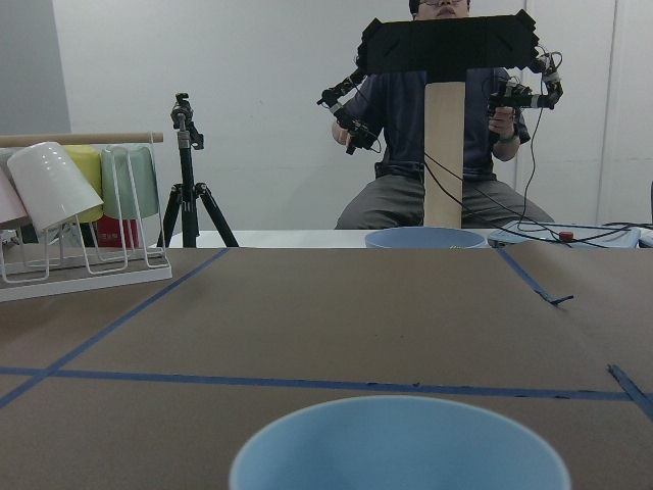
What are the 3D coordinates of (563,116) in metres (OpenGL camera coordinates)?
(1.195, 0.661, -2.394)

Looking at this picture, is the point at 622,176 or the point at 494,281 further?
the point at 622,176

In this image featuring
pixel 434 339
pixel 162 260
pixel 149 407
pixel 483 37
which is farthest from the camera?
pixel 483 37

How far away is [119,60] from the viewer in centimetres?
253.3

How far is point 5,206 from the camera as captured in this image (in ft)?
1.608

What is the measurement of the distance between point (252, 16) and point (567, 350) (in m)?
2.487

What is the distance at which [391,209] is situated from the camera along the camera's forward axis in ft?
4.825

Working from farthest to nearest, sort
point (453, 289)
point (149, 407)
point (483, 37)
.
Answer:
point (483, 37) → point (453, 289) → point (149, 407)

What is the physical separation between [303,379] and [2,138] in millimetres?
461

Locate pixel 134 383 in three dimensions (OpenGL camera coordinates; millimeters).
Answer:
(-134, -94, -330)

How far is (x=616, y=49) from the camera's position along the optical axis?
2.304 metres

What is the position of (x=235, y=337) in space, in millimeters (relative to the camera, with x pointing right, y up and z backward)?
(-78, -76, -402)

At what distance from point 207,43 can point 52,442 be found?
254.5cm

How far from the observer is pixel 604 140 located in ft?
7.864

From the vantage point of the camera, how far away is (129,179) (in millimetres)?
576

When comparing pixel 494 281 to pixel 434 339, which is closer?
pixel 434 339

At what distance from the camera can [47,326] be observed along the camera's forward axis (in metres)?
0.438

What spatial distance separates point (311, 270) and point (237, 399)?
30.1 cm

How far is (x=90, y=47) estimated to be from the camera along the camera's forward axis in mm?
2532

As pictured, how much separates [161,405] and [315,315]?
0.575 feet

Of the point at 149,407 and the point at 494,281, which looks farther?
the point at 494,281

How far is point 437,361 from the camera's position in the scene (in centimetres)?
34.7

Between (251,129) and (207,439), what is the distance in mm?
2426
